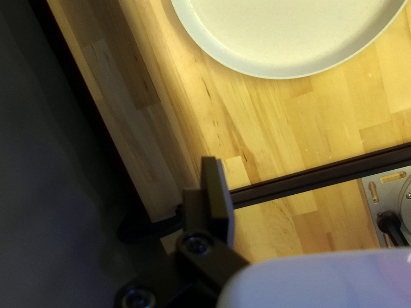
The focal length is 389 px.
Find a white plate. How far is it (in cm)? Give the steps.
Pixel: (291, 17)
Endpoints: (182, 23), (390, 23)
Size in pixels = 390 - 182 = 208 px
True size: about 21.4 cm
Depth = focal length * true size / size in pixels = 389 * 21.4 / 208 = 40.0 cm
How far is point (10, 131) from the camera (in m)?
0.487
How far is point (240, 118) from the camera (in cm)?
47.6
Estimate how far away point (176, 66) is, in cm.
46.6
